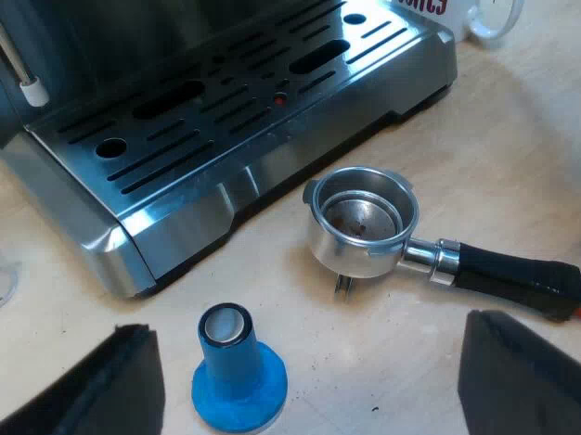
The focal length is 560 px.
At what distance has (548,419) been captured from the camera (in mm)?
84

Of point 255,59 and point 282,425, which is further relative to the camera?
point 255,59

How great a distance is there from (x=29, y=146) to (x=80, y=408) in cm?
32.3

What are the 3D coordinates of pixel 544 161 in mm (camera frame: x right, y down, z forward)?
(188, -41, 418)

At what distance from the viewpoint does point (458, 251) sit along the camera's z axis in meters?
0.319

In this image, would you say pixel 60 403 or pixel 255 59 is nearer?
pixel 60 403

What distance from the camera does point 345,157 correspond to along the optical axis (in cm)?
43.0

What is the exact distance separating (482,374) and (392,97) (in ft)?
1.111

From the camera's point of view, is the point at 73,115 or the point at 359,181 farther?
the point at 73,115

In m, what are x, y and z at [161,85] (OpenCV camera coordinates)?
(-0.091, -0.093, 0.404)

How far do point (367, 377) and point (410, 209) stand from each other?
0.315ft

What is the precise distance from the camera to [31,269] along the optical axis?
36.9 centimetres

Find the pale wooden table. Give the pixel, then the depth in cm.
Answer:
(512, 182), 40.5 cm

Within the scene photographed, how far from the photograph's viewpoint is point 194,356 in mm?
321

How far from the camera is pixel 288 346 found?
1.060 ft

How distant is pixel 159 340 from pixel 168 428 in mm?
53

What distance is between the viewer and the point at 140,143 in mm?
362

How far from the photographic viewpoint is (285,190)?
1.340 feet
